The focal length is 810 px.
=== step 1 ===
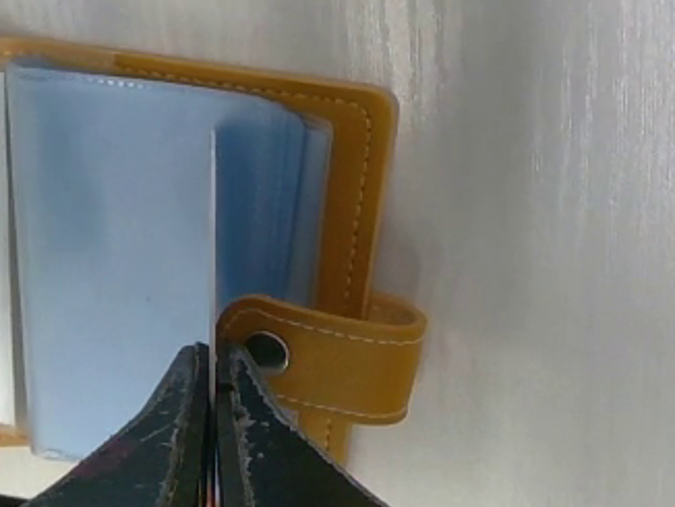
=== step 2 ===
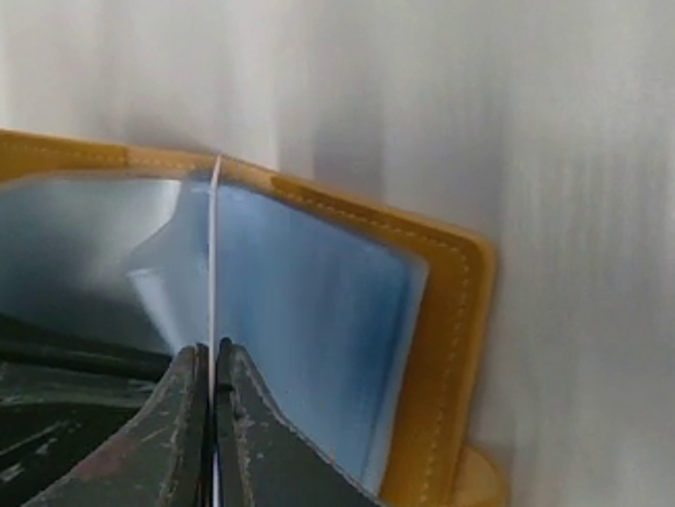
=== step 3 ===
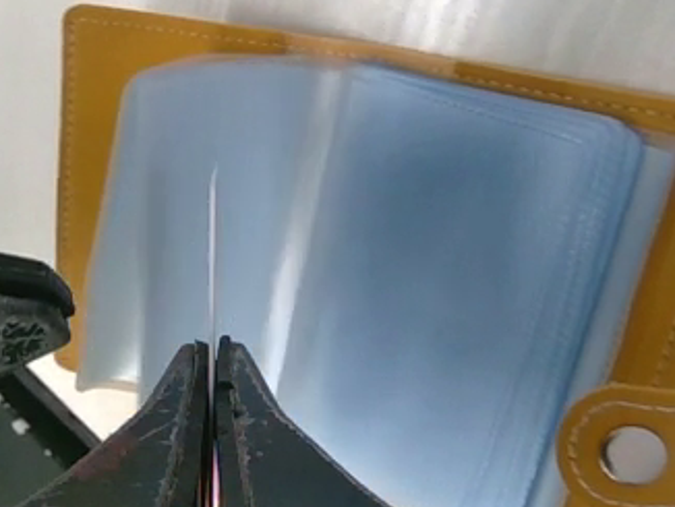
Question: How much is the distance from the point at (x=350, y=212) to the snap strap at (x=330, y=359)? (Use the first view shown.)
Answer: 2.8cm

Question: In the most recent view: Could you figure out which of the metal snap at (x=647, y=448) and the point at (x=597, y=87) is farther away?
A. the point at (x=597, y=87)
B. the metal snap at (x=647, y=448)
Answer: A

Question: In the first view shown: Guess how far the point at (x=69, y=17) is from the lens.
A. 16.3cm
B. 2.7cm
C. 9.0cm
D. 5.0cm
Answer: A

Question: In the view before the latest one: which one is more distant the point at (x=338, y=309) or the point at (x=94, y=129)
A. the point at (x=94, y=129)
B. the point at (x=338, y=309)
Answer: A

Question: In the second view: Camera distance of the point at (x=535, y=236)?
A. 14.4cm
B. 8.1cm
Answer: A

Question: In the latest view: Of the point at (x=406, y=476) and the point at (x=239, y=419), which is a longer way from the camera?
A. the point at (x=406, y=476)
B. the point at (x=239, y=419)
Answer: A

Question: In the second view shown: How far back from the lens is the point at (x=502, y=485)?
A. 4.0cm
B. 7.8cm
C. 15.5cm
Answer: C

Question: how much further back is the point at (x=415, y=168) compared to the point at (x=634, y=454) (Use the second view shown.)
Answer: 2.1cm

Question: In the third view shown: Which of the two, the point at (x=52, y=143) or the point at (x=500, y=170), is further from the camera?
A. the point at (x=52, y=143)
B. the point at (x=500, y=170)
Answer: A

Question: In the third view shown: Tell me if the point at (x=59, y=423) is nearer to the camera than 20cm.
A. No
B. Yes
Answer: A

